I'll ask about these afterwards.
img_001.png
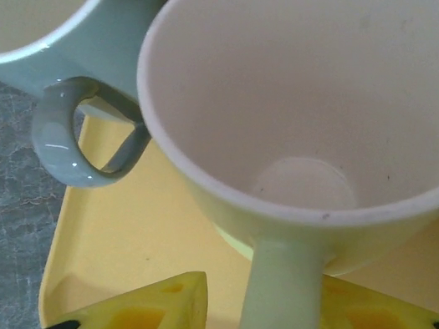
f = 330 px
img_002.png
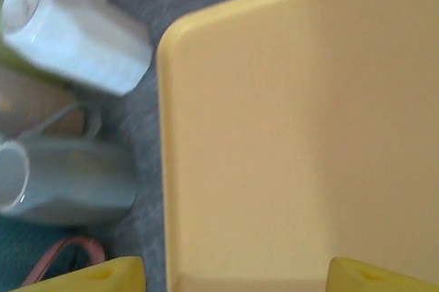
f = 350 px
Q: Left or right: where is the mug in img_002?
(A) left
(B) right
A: A
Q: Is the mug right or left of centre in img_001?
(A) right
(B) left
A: A
